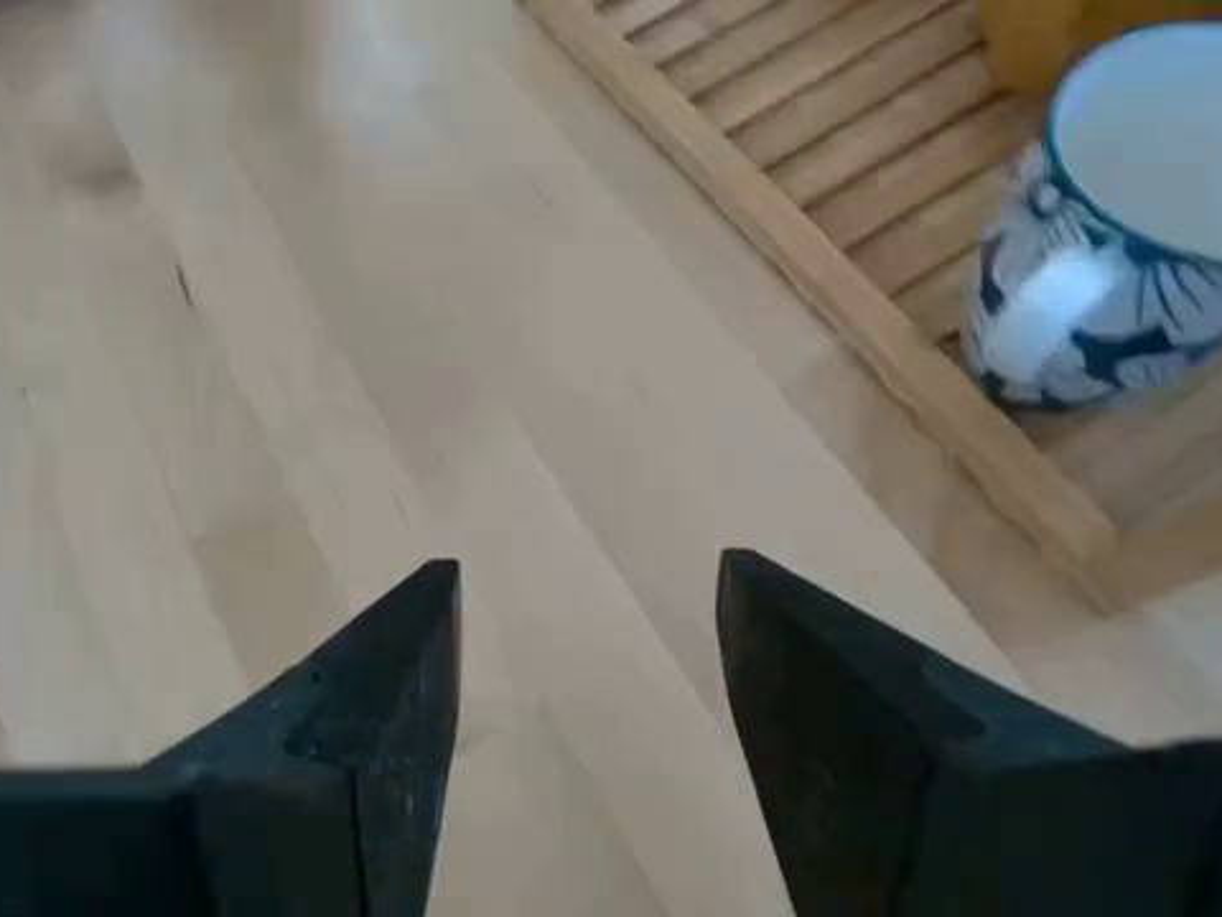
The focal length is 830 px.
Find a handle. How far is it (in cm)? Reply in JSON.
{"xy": [1080, 276], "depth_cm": 22.9}
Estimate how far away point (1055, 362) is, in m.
0.267
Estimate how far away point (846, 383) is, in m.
0.326
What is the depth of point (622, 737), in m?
0.288
